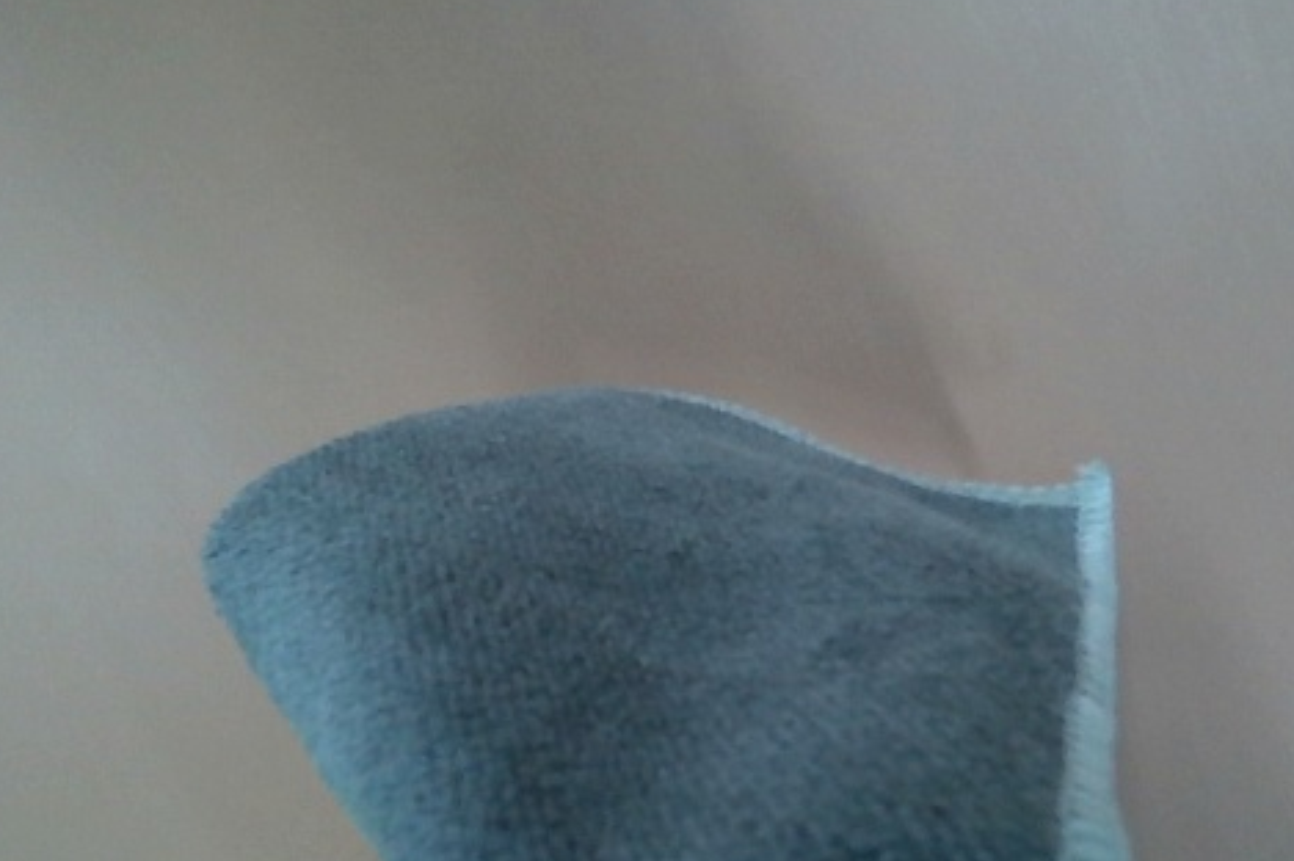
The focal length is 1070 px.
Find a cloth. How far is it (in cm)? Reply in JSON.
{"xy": [715, 798], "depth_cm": 12.4}
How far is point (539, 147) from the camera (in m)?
0.269
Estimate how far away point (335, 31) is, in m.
0.284
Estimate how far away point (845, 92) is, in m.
0.241
